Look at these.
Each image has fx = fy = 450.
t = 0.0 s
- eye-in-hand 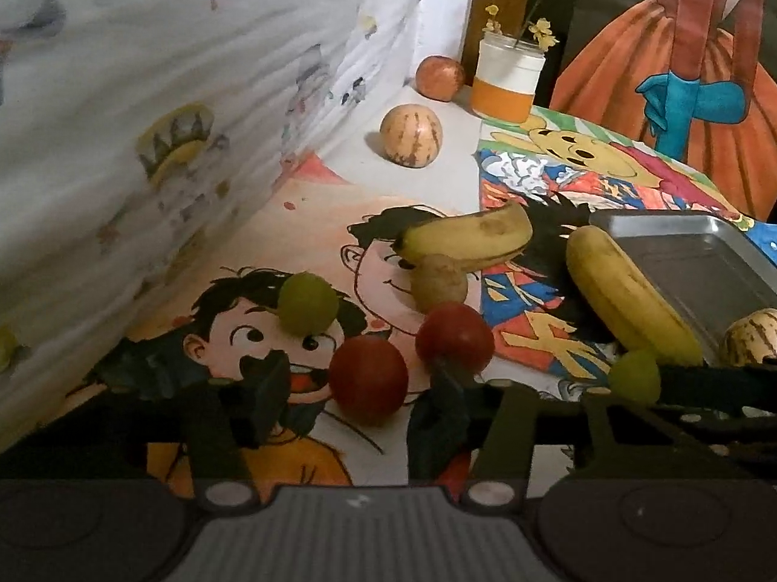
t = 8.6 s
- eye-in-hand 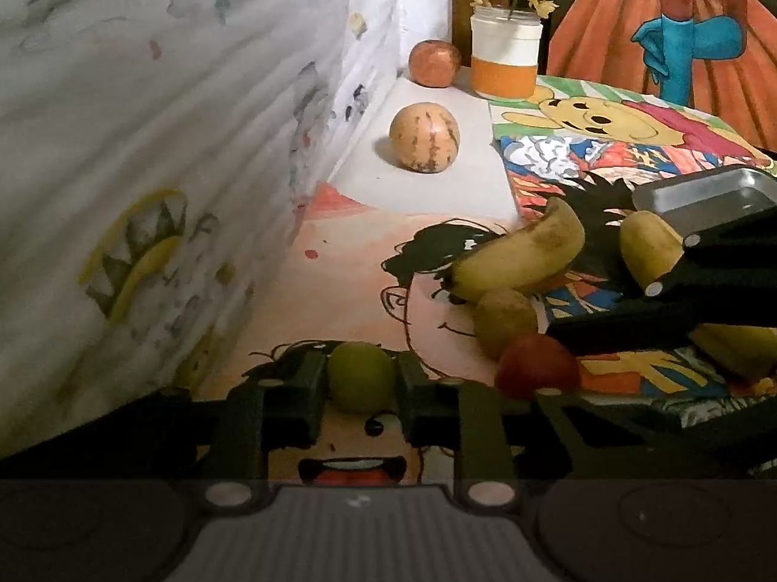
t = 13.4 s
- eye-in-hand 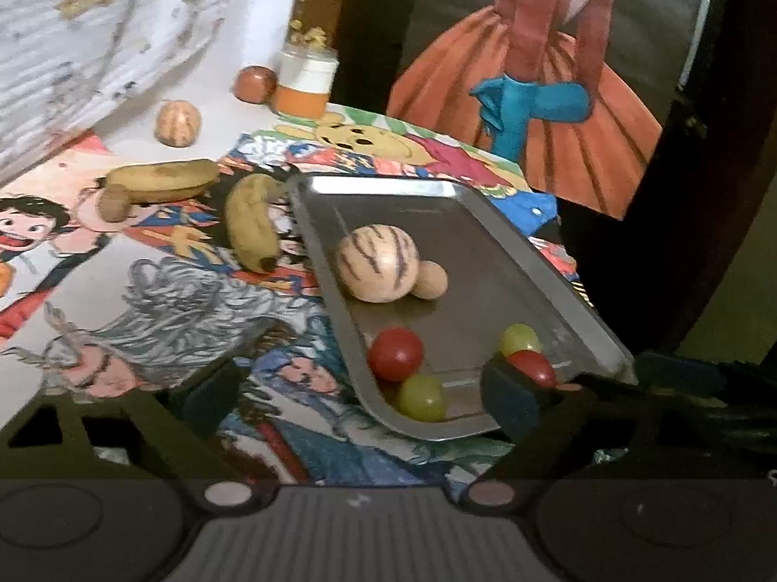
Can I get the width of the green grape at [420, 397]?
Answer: 24 mm.
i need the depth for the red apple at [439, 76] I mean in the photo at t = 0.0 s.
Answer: 532 mm.
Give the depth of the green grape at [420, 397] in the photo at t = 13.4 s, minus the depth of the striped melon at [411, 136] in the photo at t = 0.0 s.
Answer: -131 mm.
